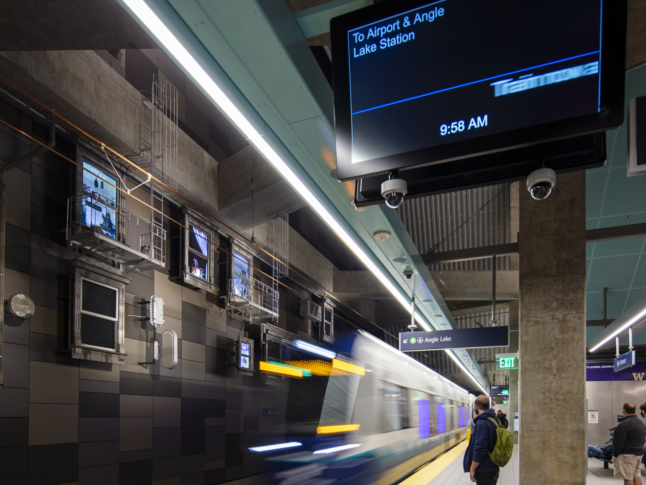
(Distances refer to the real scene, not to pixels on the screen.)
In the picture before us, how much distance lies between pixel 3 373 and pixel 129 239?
10.3 ft

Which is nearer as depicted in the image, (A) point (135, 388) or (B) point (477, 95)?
(B) point (477, 95)

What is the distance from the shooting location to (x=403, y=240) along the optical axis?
25.4 feet

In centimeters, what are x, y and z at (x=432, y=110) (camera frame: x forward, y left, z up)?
(296, -60, 71)

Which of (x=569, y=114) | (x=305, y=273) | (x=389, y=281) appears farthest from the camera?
(x=305, y=273)

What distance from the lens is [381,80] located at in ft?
10.2

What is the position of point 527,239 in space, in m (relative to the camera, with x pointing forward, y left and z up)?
(7.61, -2.86, 0.04)

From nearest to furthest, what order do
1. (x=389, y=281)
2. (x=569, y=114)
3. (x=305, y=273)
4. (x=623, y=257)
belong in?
(x=569, y=114), (x=389, y=281), (x=623, y=257), (x=305, y=273)

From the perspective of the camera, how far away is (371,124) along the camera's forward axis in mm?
3160

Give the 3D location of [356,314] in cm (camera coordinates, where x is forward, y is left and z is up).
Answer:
(2146, -131, -284)

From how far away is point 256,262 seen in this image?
46.8ft

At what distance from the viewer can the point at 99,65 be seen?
828cm

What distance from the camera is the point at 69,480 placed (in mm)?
7534

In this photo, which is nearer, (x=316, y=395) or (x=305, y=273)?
(x=316, y=395)

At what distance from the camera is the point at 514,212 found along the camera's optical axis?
13.5 metres

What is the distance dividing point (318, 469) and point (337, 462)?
0.90 ft

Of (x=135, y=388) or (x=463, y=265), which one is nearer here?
(x=135, y=388)

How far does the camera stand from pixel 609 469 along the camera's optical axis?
12839 millimetres

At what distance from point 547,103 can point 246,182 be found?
28.6 feet

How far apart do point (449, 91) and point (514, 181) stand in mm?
613

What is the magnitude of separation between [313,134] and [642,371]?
15.8 metres

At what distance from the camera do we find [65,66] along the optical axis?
7484 mm

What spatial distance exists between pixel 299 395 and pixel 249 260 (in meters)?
6.39
